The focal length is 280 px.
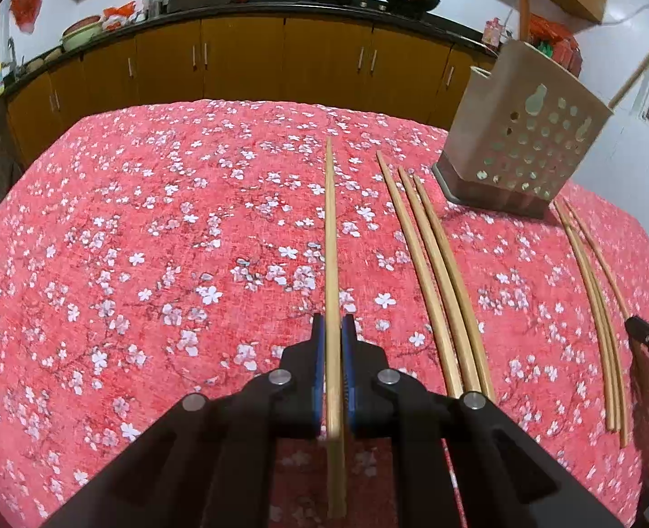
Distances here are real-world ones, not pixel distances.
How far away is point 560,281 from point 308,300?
0.205 m

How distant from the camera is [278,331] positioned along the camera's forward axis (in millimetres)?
127

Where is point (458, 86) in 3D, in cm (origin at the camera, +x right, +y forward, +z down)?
(65.0, 103.8, -86.1)

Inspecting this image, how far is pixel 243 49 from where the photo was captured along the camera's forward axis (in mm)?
909

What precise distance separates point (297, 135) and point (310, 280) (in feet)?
0.521

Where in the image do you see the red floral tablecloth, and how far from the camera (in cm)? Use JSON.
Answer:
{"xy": [152, 240], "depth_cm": 14.8}

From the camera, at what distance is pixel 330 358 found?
0.108 meters

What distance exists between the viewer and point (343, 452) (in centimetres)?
9.2

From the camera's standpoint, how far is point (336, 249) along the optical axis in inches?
6.07

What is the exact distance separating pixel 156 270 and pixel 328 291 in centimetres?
9.7

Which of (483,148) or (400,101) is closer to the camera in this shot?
(483,148)

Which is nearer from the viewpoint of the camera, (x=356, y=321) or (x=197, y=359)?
(x=197, y=359)

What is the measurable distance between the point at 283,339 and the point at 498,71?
0.208 m

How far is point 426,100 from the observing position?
1122 millimetres

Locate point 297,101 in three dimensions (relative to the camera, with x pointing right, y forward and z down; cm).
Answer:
(-13.4, 114.6, -76.0)

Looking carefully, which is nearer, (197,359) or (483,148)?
(197,359)

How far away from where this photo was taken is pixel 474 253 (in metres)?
0.174

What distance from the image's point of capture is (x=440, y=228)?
0.588 ft
